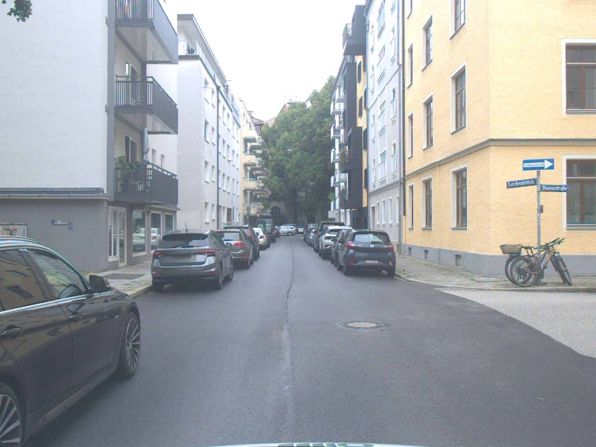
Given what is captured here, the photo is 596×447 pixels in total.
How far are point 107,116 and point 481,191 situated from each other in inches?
482

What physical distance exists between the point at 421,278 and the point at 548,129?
18.8 ft

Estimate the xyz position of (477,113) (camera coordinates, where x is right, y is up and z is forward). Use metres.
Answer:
(5.74, 3.37, 19.24)

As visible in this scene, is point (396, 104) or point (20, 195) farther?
point (396, 104)

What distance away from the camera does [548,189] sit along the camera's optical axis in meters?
15.9

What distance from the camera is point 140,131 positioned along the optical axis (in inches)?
924

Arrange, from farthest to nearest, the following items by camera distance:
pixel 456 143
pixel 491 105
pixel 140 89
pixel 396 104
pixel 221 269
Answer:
pixel 396 104, pixel 140 89, pixel 456 143, pixel 491 105, pixel 221 269

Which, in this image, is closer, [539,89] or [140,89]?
[539,89]

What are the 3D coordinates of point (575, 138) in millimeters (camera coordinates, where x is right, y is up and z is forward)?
(8307, 2412, 18028)

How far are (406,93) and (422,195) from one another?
21.3ft

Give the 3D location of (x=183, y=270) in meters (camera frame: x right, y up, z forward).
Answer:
(-2.75, -1.08, 14.41)

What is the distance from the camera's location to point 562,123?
18.0m

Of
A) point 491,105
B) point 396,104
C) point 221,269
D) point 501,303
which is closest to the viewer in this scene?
point 501,303

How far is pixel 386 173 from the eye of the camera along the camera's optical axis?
35971mm

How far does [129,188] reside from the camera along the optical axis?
20.1 meters

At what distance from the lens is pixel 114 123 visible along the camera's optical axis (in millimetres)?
20029

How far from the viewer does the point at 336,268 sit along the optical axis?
23174 millimetres

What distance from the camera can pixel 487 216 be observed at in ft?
60.3

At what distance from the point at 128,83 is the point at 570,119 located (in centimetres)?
1543

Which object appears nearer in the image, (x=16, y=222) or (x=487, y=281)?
(x=487, y=281)

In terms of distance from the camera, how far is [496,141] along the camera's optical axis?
17862 mm

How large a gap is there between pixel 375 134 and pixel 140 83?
66.1 feet

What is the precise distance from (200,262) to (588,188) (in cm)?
1230
